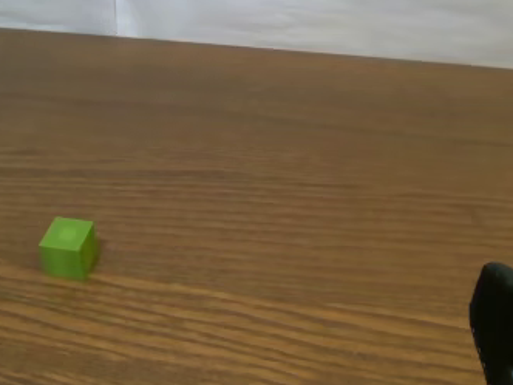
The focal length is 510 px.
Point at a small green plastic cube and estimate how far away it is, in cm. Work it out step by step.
Position in the image: (67, 246)
Endpoints: (67, 218), (67, 277)
Apparent size = 277 - 218 = 59 px
Physical size ≈ 3.6 cm
Distance = focal length * physical size / apparent size = 510 * 3.6 / 59 = 31.1 cm
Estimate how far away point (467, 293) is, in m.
0.315
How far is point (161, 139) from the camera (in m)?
0.456
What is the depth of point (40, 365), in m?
0.266
